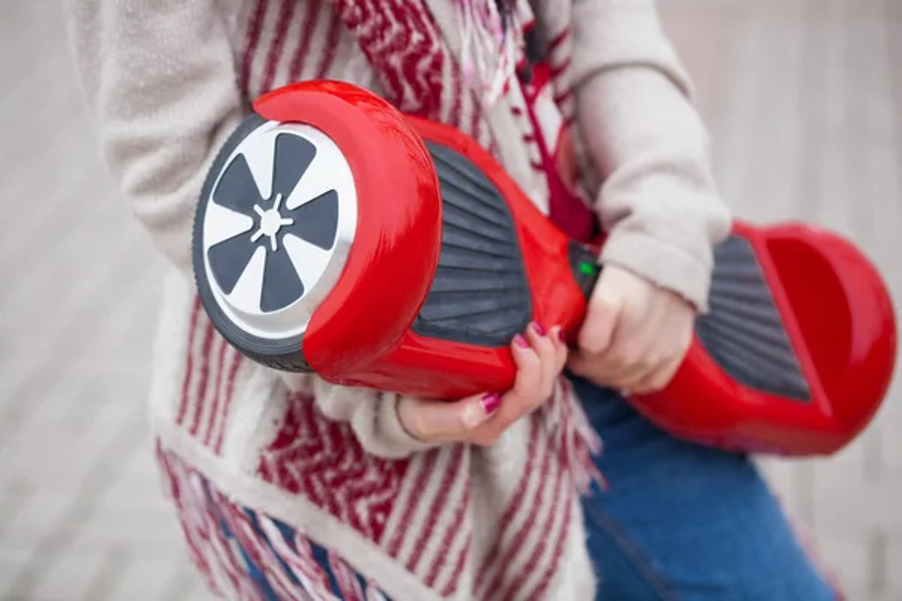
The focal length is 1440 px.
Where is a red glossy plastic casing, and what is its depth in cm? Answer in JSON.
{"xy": [457, 370], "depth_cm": 95.6}
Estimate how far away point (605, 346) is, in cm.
106.6
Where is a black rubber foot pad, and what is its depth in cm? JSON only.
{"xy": [474, 262], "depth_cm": 98.1}
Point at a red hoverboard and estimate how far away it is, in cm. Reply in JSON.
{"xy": [483, 262], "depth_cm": 98.9}
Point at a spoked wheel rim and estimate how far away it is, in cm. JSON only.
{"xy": [277, 227], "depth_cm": 86.7}
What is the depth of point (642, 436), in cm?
126.1
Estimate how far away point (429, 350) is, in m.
0.93
